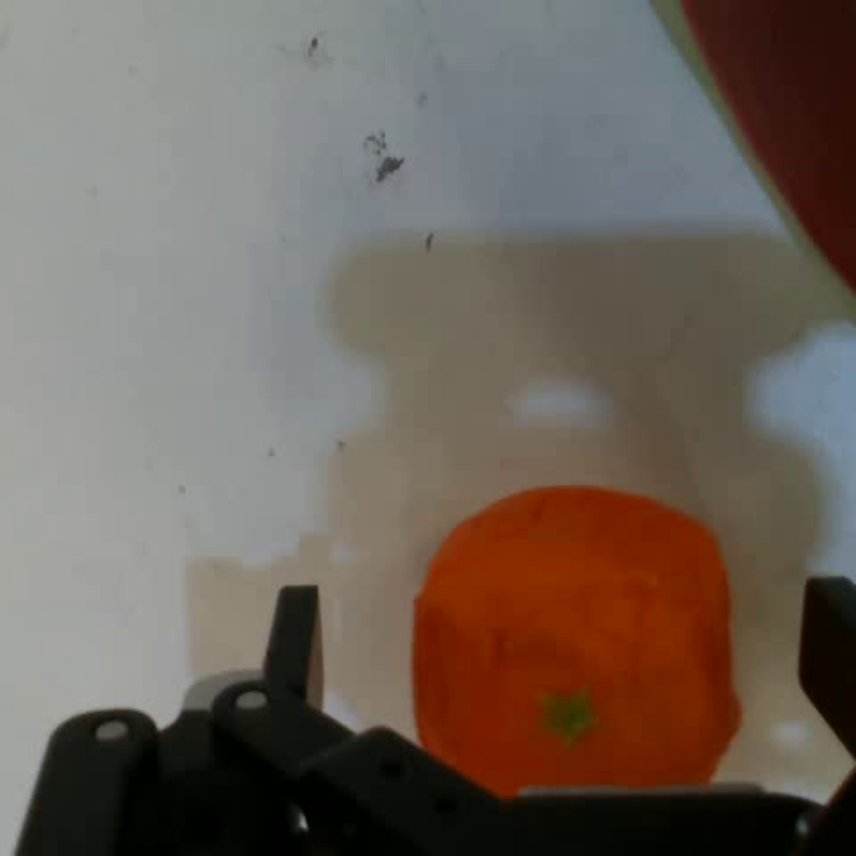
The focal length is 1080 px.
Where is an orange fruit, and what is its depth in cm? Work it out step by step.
Position in the image: (571, 639)
Endpoints: (414, 646), (730, 630)
Apparent span = sqrt((730 - 414)**2 + (646 - 630)**2) = 316 px
Real span ~ 5.4 cm
Depth = focal length * real span / apparent span = 1080 * 5.4 / 316 = 18.5 cm
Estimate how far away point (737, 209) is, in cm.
21.2
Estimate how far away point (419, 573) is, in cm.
23.8
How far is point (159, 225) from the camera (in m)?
0.25
